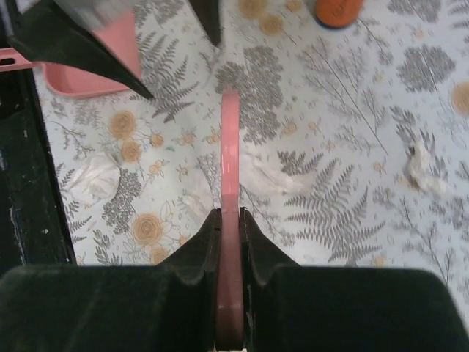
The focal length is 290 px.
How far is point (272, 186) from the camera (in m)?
0.34
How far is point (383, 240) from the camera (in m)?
0.32
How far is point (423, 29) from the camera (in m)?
0.34
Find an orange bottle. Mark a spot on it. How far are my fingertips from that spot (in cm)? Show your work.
Where the fingertips would meet: pixel (232, 216), depth ≈ 14.9 cm
Orange bottle: pixel (334, 14), depth ≈ 33.0 cm
Ahead = object depth − fingertip depth = 33.0 − 14.9 = 18.1 cm
Right of the fingertips ≈ 11.7 cm
Down from the fingertips ≈ -21.0 cm
Distance = √(ahead² + right² + down²) = √(18.1² + 11.7² + (-21.0)²) = 30.1 cm
